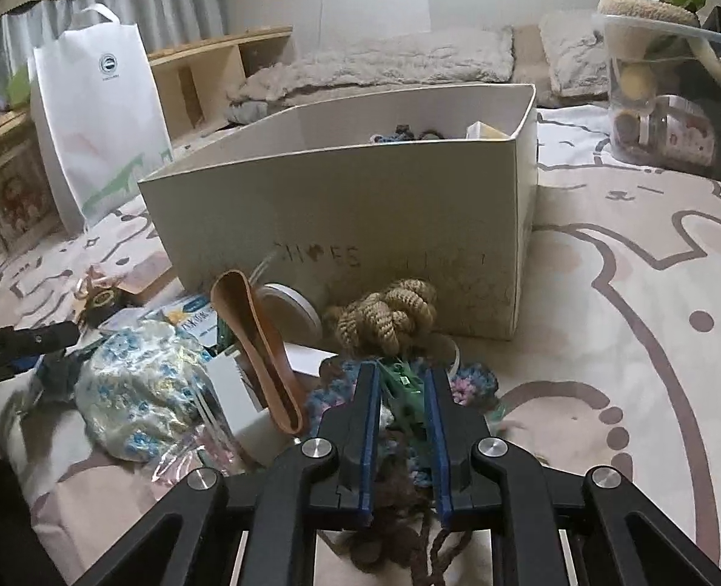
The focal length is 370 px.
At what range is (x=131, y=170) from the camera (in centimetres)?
60.5

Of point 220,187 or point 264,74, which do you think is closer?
point 220,187

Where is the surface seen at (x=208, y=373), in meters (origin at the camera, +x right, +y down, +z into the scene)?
(-0.073, 0.038, 0.166)

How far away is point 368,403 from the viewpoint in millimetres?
97

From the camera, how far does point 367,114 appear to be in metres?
0.418

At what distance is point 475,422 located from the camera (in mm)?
86

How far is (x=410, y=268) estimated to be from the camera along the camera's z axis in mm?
203

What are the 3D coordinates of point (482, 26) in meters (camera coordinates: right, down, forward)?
(0.371, -0.867, 0.940)

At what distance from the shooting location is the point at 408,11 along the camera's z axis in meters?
1.035

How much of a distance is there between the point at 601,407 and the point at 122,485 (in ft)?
0.847

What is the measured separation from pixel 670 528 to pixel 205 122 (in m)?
1.491

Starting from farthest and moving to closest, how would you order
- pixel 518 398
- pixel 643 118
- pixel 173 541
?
pixel 643 118 → pixel 518 398 → pixel 173 541

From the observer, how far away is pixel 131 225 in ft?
1.754

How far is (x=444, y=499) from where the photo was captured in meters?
0.066

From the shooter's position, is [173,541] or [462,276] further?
[462,276]

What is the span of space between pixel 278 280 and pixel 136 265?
0.279m

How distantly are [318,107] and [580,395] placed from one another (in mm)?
437

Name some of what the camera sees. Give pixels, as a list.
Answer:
- green clip (402,392)
